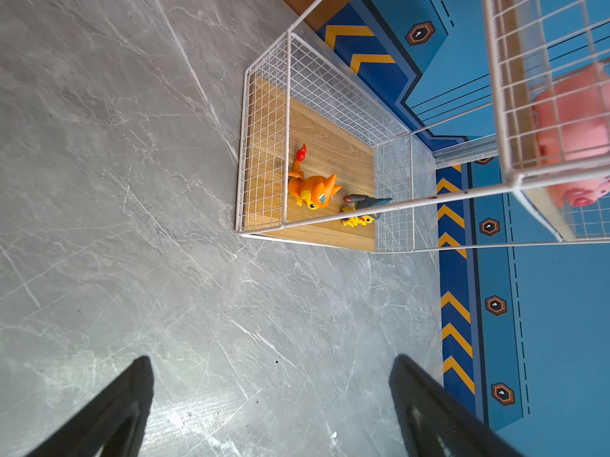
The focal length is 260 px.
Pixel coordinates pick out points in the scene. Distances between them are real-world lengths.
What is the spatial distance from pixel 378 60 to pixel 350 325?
48.5 cm

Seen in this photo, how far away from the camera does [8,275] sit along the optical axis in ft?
0.51

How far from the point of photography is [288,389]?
1.094 feet

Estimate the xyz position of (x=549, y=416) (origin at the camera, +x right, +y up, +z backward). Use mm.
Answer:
(537, -392, -651)

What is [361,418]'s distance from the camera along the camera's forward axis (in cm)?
44.5

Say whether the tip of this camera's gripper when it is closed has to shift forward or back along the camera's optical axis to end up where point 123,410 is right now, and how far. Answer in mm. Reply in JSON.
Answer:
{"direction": "back", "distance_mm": 24}

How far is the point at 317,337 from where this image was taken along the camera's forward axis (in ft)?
1.25

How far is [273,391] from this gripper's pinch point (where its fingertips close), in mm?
262

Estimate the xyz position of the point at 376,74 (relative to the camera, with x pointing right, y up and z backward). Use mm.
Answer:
(150, 310, -571)

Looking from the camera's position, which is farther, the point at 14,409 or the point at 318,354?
the point at 318,354

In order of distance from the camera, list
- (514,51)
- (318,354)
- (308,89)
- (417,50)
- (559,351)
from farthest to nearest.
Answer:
(559,351) → (417,50) → (308,89) → (318,354) → (514,51)

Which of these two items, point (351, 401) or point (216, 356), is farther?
point (351, 401)

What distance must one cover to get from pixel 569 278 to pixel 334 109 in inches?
26.24

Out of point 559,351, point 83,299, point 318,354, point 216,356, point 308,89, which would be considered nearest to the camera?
point 83,299

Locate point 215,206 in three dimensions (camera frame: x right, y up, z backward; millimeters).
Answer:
(-101, 22, -275)

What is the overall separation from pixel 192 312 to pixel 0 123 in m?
0.20

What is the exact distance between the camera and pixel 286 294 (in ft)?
1.13

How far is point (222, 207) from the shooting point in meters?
0.28

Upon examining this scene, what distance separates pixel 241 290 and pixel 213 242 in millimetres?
63

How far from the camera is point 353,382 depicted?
43.7 cm

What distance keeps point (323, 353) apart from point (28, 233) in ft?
1.18

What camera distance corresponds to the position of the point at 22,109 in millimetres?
164

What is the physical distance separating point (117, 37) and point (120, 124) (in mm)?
78

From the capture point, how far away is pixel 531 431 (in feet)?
2.17

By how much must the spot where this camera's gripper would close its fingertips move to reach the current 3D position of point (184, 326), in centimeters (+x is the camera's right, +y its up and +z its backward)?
(-10.7, -4.1, -14.7)

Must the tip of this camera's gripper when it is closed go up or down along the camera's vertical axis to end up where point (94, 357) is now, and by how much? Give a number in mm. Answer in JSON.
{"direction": "down", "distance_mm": 48}

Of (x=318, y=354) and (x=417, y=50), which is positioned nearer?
(x=318, y=354)
